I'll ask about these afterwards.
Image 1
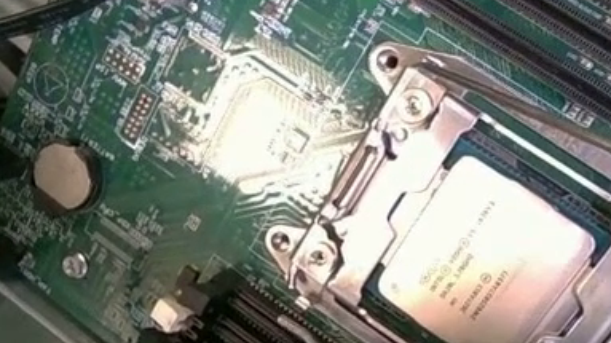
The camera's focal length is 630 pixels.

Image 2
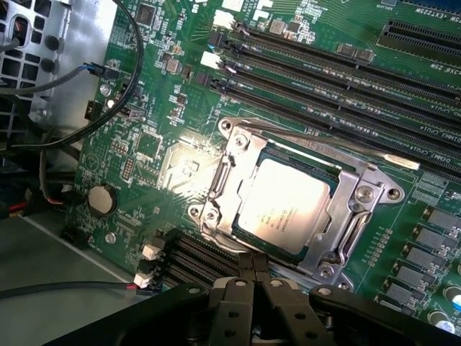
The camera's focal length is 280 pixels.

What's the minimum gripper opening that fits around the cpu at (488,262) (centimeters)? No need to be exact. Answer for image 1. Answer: Close to 4 cm.
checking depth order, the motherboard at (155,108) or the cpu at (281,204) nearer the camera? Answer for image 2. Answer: The closer one is the cpu.
